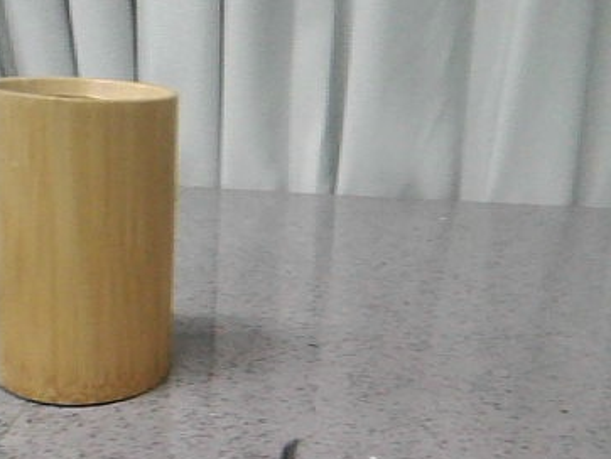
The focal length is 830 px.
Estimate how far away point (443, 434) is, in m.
0.351
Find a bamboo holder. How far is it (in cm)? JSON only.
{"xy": [80, 147], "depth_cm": 32.1}
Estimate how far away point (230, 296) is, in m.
0.502
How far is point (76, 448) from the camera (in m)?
0.328
